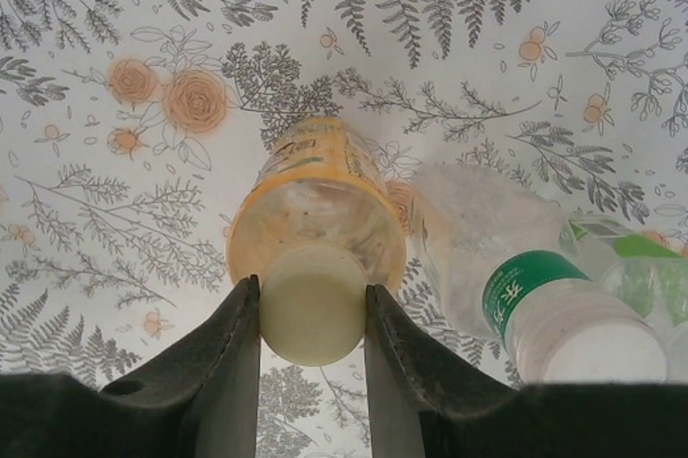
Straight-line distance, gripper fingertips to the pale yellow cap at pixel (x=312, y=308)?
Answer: 0.6 centimetres.
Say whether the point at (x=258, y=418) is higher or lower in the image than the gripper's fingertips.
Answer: Lower.
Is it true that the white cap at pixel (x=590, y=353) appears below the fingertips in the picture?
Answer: Yes.
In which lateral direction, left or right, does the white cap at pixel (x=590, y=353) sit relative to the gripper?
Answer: Right.
